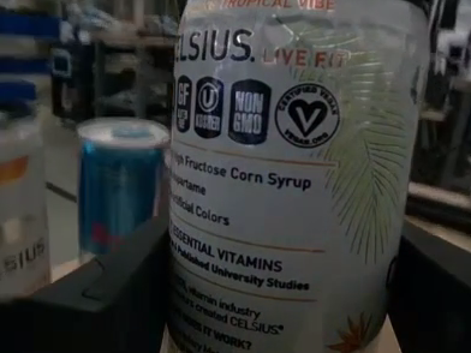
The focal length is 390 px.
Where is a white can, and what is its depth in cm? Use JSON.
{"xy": [302, 49], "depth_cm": 6.6}
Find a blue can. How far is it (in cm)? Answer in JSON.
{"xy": [118, 162], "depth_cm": 20.2}
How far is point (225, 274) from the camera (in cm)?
7.5
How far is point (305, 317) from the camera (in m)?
0.075
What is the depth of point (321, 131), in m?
0.069
